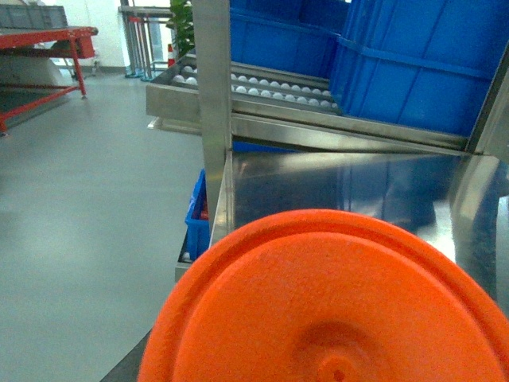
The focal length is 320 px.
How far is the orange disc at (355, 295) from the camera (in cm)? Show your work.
Physical size ~ 7.7 cm
Opposite edges: (169, 295), (487, 295)
Size in the image = 487 - 169 = 318 px
Depth = focal length * physical size / size in the image = 320 * 7.7 / 318 = 7.7 cm
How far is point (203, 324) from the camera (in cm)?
7.6
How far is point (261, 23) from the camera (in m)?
1.085
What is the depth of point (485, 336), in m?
0.072
